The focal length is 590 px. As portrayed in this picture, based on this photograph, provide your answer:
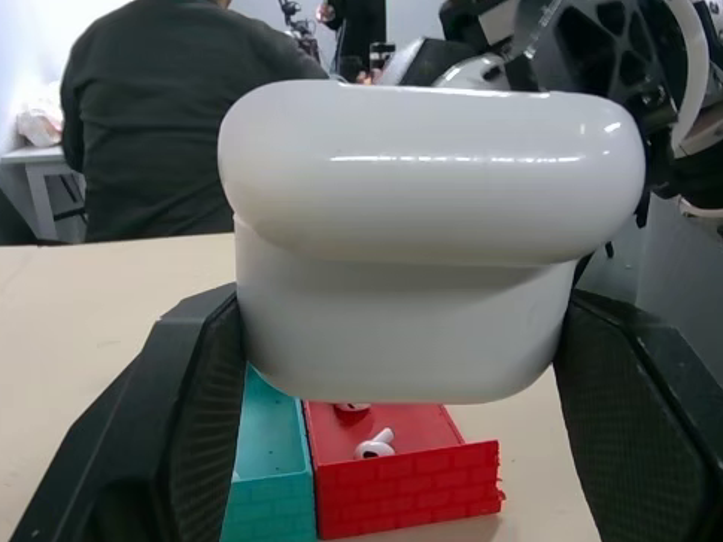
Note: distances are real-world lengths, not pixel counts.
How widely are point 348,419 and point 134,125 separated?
750 mm

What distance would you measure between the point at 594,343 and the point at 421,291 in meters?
0.025

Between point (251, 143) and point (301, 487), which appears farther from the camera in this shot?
point (301, 487)

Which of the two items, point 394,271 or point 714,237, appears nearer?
point 394,271

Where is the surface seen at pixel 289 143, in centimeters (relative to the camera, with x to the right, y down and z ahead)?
(-0.9, -1.6, 7.2)

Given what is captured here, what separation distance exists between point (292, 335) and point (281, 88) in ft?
0.117

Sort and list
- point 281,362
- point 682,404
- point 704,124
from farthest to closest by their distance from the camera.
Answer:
1. point 704,124
2. point 281,362
3. point 682,404

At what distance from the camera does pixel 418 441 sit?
1.010 ft

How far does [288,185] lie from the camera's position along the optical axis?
0.236 feet

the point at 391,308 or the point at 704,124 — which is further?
the point at 704,124

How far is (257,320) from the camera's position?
0.293 ft

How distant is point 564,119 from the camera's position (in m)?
0.075

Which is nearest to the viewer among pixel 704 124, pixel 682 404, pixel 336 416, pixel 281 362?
pixel 682 404

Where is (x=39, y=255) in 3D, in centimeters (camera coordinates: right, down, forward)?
(-35.8, -1.7, 64.8)

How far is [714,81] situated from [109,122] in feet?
2.913

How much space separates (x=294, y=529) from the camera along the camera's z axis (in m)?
0.245

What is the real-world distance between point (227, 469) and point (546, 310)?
5.1 centimetres

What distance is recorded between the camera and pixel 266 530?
24.2cm

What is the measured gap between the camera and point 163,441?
62 mm

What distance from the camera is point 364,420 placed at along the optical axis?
321 mm

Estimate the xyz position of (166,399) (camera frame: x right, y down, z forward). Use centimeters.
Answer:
(-2.2, 1.4, 6.5)

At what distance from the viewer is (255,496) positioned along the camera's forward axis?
0.234m

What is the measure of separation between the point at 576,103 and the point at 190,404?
0.204 ft
